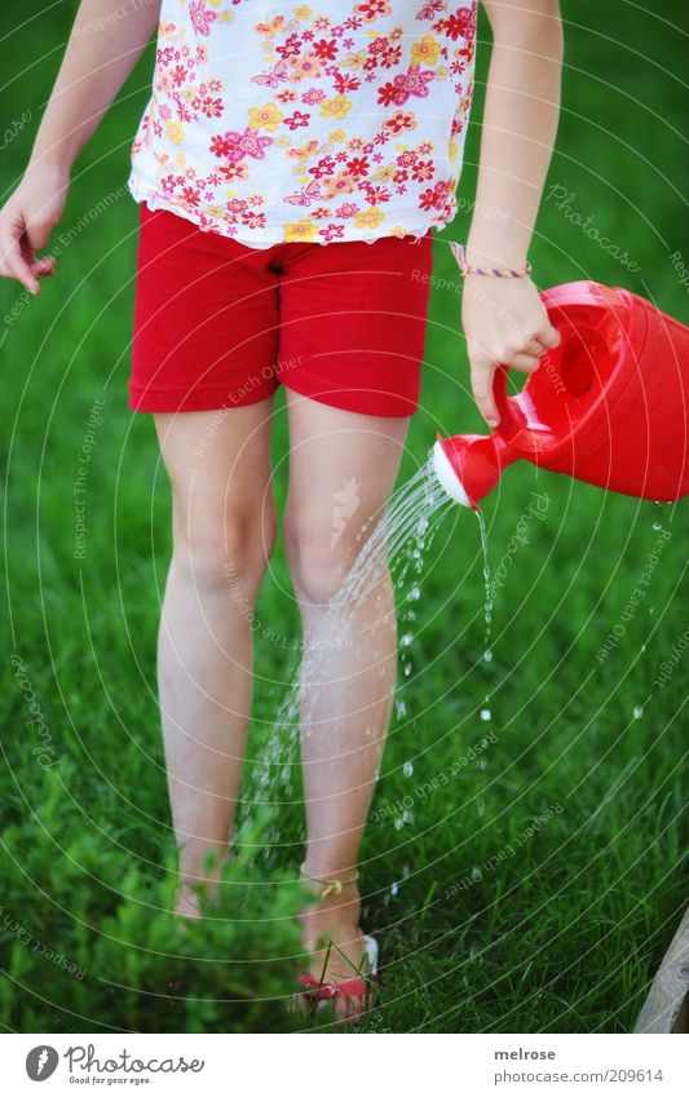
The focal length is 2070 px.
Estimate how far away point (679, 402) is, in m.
1.824
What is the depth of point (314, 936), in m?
2.107
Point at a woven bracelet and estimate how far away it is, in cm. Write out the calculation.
Position in the image: (487, 269)
Edge pixels: (454, 256), (528, 277)
Size in the image = √((528 - 454)² + (277 - 256)²) = 77 px
True size ≈ 6.5 cm
Depth = focal length × true size / size in the image = 2070 × 6.5 / 77 = 174.7 cm
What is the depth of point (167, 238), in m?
1.917
